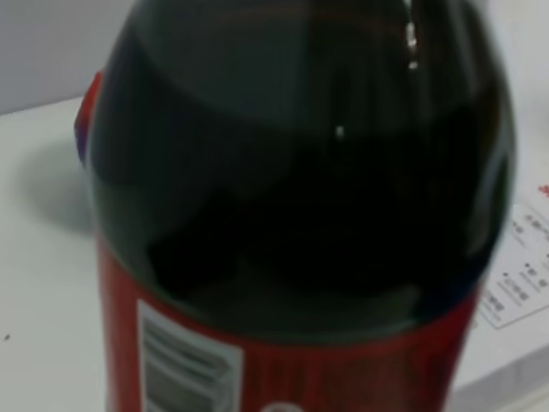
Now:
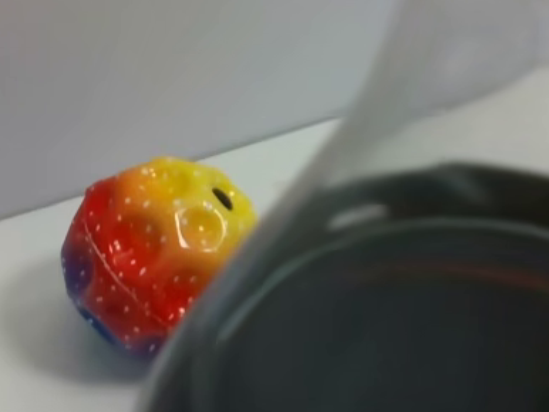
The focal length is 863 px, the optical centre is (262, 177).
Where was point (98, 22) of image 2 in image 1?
out of view
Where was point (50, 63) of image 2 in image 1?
out of view
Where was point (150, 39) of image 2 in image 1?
out of view
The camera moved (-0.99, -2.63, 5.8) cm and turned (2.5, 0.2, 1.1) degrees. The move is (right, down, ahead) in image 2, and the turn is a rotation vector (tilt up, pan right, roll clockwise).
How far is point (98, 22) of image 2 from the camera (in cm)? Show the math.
In image 1: out of view, so can't triangulate
Depth by eye ≈ 32.9 cm
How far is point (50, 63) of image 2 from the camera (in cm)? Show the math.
In image 1: out of view, so can't triangulate
Depth by eye ≈ 32.8 cm
